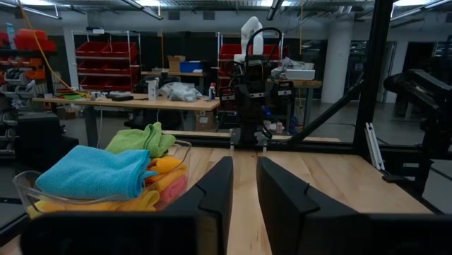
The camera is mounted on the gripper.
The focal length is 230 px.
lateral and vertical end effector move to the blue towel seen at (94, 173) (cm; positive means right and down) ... (-19.0, +10.5)
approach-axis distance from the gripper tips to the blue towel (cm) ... 17.0
